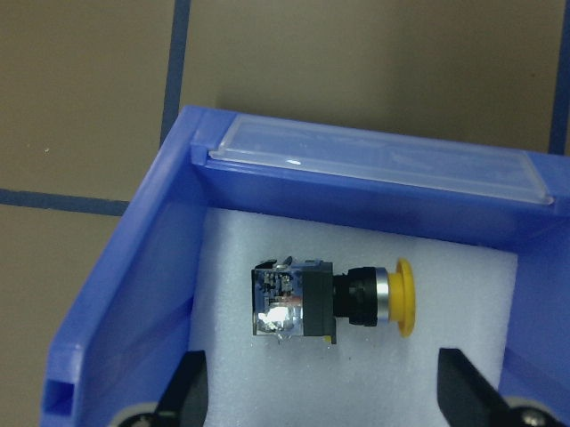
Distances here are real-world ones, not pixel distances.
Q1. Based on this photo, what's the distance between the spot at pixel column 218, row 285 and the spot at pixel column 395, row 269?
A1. approx 0.098 m

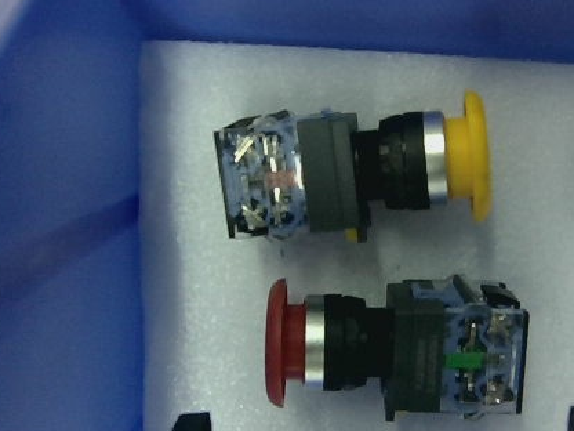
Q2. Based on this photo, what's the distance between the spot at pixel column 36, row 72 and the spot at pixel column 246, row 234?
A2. approx 0.071 m

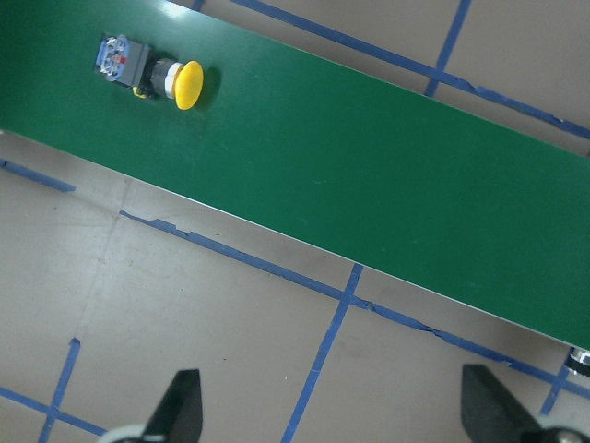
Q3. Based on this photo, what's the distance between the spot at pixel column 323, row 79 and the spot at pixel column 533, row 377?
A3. approx 0.371 m

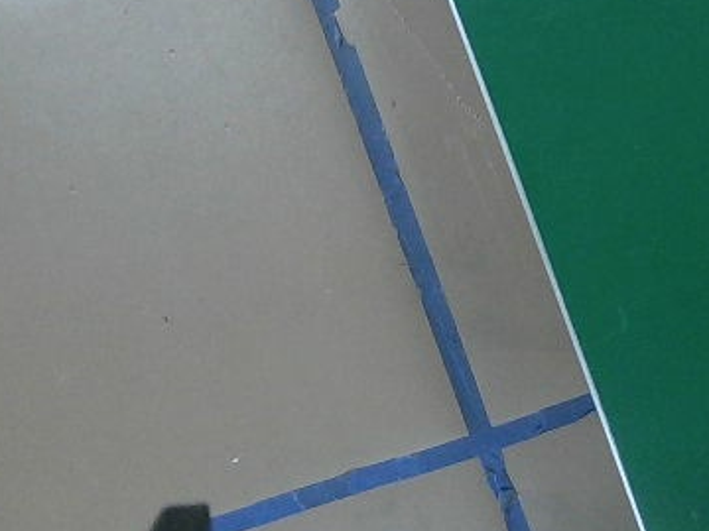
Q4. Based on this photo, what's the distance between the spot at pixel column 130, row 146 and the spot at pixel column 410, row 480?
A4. approx 0.185 m

